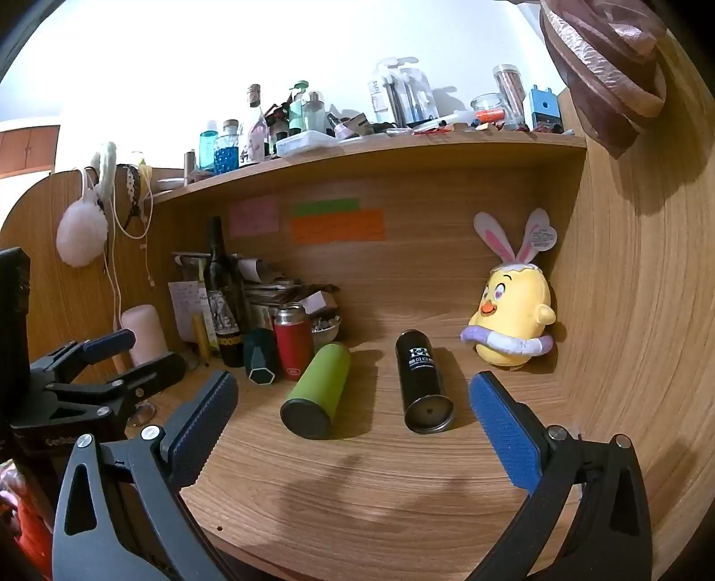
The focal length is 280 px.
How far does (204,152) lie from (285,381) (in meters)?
0.502

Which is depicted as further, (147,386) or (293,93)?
(293,93)

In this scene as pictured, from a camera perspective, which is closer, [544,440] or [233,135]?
[544,440]

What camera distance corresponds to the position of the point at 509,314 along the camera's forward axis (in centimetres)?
37.4

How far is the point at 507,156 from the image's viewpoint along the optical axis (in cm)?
32.2

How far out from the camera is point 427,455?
27.4 centimetres

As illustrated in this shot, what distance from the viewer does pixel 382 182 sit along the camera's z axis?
1.691 ft

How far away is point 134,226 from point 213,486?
50.2 cm

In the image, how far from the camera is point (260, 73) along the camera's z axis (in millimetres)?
513

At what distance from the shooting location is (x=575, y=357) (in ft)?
0.961

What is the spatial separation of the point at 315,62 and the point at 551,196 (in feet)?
1.930

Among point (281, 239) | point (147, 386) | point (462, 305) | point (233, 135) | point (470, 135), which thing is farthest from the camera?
point (281, 239)

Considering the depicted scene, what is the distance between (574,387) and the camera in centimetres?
28.4

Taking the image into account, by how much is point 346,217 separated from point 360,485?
48.2 centimetres

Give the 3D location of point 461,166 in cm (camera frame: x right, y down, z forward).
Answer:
(19.6, -23.2, 42.7)

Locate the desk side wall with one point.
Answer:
[635,313]

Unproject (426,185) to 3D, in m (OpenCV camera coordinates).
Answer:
(0.145, -0.215, 0.493)

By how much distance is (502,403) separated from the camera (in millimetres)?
77
